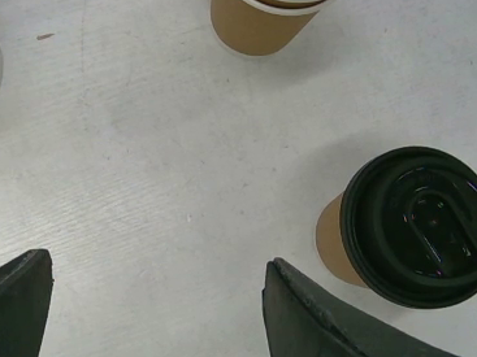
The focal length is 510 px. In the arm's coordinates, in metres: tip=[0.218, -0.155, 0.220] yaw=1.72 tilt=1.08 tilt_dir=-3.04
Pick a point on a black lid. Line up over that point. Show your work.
Black lid: at (419, 214)
Going straight down, the gripper lands at: (142, 288)
Error right in the image: about 0.143 m
Error up in the image: about 0.037 m
Image right, in the arm's axes = (cos(yaw), sin(yaw)) = (cos(1.72), sin(1.72)) = (-0.149, 0.989)
Image up, in the arm's axes = (-sin(yaw), cos(yaw)) = (-0.989, -0.149)
Move = error right * image right + error up * image up = 0.143 * (-0.149, 0.989) + 0.037 * (-0.989, -0.149) = (-0.058, 0.136) m
New position = tip + move = (0.218, -0.155) + (-0.058, 0.136) = (0.160, -0.019) m
Distance to move = sqrt((-0.058)^2 + 0.136^2) = 0.148 m
Lined up already (within 0.02 m)? 0.148 >= 0.02, so no
